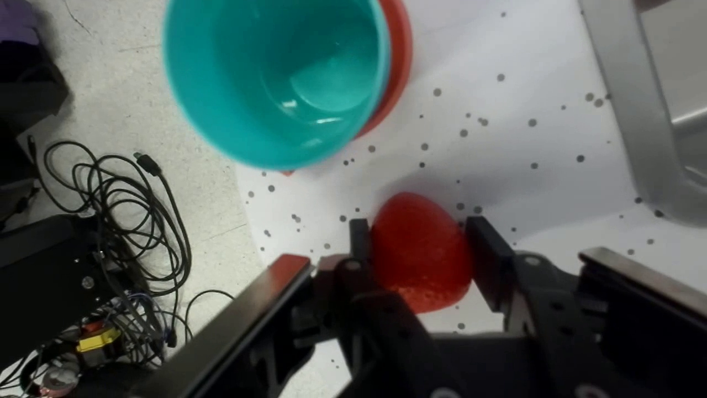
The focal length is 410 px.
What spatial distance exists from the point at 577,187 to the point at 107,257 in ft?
3.045

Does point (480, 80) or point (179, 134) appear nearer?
point (480, 80)

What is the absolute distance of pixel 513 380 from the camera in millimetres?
82

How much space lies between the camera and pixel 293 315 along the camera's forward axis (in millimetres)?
113

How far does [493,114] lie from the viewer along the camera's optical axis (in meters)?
0.159

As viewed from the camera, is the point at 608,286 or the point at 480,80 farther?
the point at 480,80

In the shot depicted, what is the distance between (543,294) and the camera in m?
0.101

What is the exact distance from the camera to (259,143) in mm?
100

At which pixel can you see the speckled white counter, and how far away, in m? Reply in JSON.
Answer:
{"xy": [529, 144], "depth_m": 0.159}

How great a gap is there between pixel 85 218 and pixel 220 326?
929mm

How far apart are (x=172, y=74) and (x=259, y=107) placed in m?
0.035

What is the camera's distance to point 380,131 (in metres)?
0.171

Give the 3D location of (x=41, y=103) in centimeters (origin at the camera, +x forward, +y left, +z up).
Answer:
(77.2, 59.2, 18.2)

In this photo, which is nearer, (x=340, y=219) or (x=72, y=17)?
(x=340, y=219)

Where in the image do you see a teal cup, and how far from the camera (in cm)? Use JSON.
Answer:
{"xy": [277, 83], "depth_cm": 14.1}

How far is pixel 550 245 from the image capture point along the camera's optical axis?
0.556 ft

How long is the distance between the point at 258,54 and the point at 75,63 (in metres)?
0.872

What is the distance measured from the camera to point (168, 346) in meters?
0.938

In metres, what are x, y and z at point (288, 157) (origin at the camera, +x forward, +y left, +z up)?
(0.094, 0.015, 0.010)
